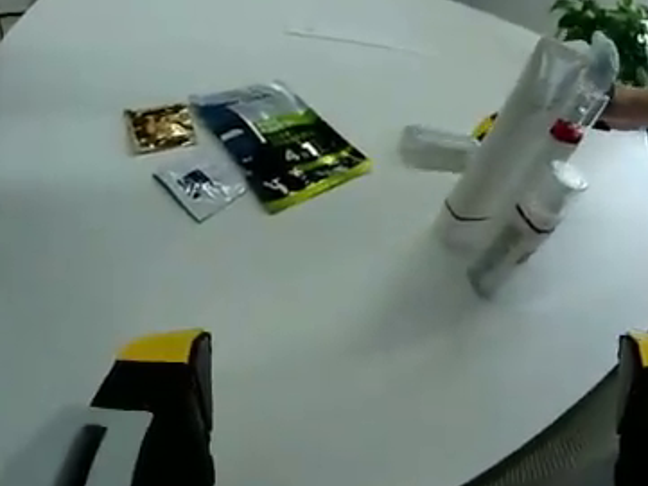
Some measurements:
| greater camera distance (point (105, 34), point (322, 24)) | point (322, 24) |
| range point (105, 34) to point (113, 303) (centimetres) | 37.1 |
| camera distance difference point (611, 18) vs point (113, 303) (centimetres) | 44.9 |
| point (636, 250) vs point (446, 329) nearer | point (446, 329) |
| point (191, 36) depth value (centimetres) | 42.5 |
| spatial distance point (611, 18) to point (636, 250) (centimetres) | 75.2 |
